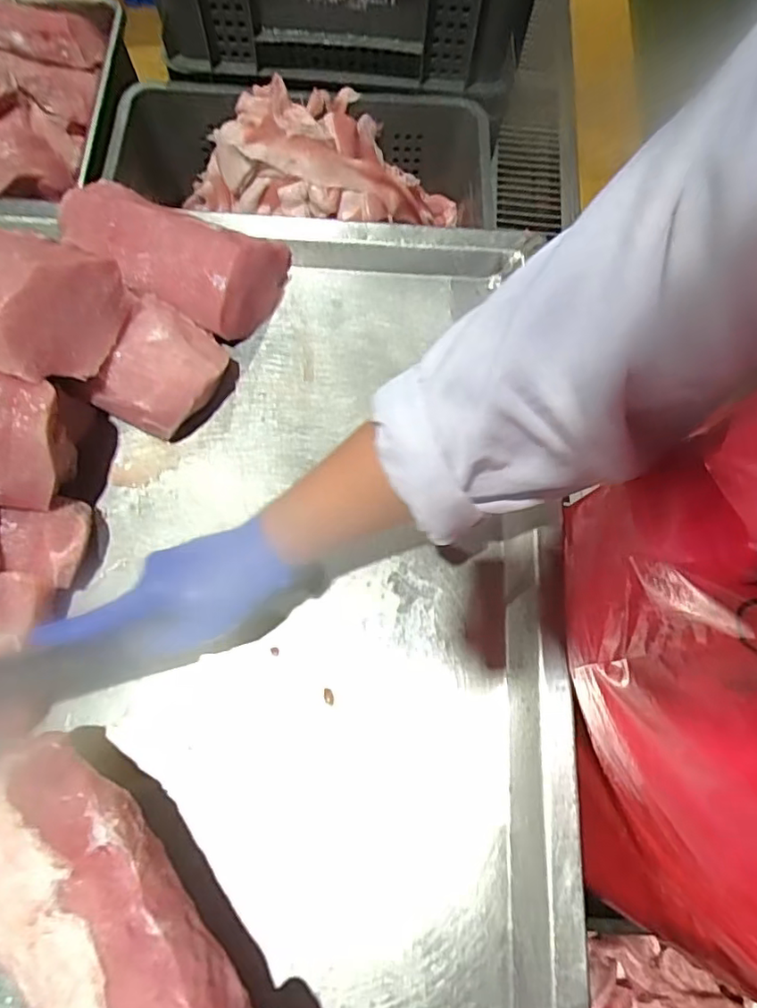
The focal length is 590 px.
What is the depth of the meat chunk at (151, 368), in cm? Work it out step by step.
Edge pixels: (189, 319), (131, 425)
Actual span ≈ 11.3 cm
Span in the image = √((189 - 131)² + (425 - 319)²) = 121 px
Distance from the camera = focal length × actual span / span in the image = 590 × 11.3 / 121 = 55.1 cm
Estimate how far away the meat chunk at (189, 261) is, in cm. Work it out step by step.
Edge pixels: (58, 220), (280, 301)
Actual span ≈ 23.3 cm
Span in the image = √((280 - 58)² + (301 - 220)²) = 236 px
Distance from the camera = focal length × actual span / span in the image = 590 × 23.3 / 236 = 58.2 cm
